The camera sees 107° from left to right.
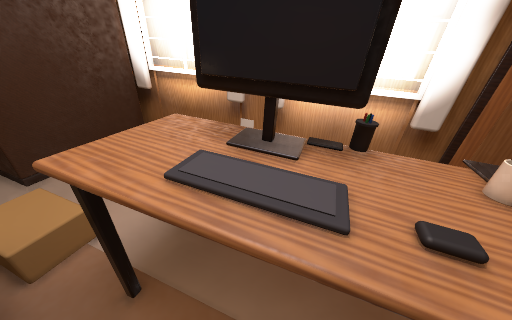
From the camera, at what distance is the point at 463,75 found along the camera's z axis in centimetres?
120.1

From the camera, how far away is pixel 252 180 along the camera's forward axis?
0.464 meters

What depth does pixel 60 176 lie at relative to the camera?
48.8 centimetres

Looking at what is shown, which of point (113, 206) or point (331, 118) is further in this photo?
point (331, 118)

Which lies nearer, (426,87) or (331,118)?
(426,87)

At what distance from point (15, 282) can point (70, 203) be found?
0.393m

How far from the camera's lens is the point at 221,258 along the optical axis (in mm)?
1092

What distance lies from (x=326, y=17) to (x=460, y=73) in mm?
1357

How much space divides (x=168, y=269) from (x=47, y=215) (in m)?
0.700

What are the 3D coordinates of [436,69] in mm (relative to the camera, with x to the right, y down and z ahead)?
(1184, -594, 1256)

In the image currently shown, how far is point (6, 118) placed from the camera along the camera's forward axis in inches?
52.81

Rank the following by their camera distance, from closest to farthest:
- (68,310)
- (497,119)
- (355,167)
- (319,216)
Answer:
1. (319,216)
2. (355,167)
3. (68,310)
4. (497,119)

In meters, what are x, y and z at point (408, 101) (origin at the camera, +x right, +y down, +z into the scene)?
(1.188, -0.456, 1.491)

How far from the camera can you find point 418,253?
340mm

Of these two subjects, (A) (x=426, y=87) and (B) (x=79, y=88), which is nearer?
(A) (x=426, y=87)

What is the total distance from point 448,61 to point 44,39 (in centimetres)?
280.5

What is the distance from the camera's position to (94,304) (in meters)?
0.858

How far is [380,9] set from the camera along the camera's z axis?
419mm

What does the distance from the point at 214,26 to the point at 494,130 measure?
1.954 meters

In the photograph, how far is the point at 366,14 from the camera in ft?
1.408

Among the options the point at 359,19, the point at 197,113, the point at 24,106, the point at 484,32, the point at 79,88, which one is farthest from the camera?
the point at 197,113

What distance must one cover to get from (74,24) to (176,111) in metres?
1.069

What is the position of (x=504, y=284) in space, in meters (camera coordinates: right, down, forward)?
(0.390, 0.195, 0.300)
